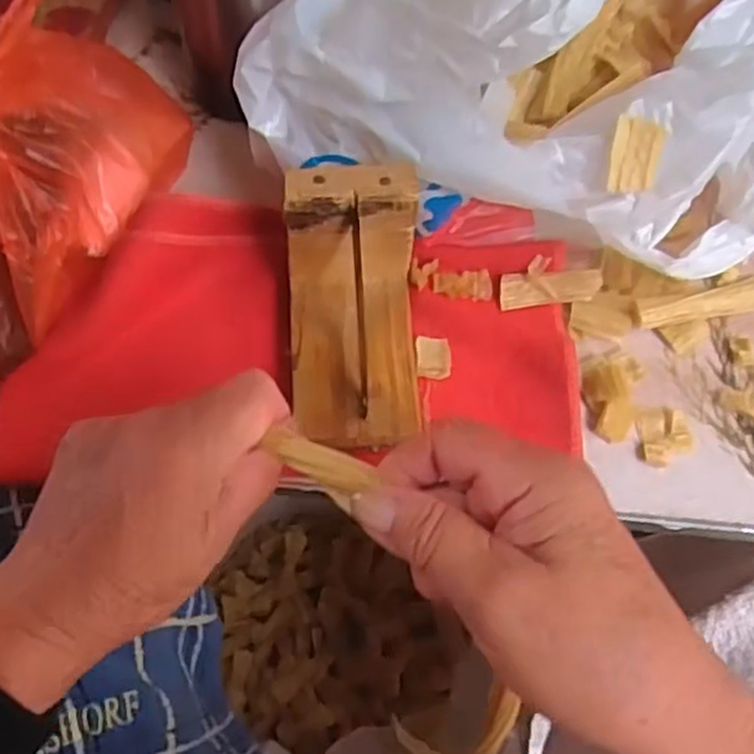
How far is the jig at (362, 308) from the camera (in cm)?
35.3
